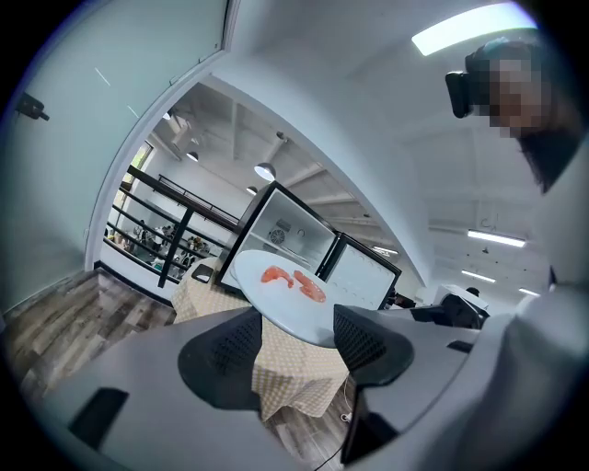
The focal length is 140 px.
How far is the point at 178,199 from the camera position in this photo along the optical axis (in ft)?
3.098

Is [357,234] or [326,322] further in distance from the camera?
[357,234]

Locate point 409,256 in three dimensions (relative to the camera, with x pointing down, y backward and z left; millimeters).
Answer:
(467, -2785, -2695)

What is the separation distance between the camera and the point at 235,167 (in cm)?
477.4

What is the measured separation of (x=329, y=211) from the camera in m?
5.211

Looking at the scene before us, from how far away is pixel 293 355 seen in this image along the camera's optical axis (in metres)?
0.368

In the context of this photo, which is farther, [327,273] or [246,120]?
[246,120]

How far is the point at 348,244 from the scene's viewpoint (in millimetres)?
645

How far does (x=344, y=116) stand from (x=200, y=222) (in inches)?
226.19

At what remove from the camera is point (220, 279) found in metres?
0.477

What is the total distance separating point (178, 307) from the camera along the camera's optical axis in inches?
16.00

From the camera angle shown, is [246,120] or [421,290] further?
[421,290]

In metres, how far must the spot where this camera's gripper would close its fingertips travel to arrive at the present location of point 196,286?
0.533

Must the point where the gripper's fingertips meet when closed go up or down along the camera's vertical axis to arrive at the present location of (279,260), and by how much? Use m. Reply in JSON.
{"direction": "up", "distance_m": 0.029}

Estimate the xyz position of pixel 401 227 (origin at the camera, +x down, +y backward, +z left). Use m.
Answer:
(-0.184, -2.422, -2.129)

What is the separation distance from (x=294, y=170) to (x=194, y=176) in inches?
150.33

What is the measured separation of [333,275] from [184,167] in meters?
6.241

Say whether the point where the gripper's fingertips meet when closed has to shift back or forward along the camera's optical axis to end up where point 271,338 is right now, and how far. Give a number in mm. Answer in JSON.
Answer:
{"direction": "forward", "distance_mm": 298}

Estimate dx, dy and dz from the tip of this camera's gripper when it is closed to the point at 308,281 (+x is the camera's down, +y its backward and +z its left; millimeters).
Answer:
(-7, -30, -5)

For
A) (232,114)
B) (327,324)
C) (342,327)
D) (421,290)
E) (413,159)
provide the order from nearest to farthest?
(342,327)
(327,324)
(413,159)
(232,114)
(421,290)

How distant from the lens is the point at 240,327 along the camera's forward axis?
64mm

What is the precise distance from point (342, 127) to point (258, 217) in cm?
188.8

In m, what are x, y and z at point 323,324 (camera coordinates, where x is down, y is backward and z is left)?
(0.070, -0.100, -0.022)

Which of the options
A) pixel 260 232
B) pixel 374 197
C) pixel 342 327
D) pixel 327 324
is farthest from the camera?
pixel 374 197

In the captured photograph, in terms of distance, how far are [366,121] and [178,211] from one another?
590.6 cm

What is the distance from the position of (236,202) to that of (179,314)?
5.731m

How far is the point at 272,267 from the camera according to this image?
128 mm
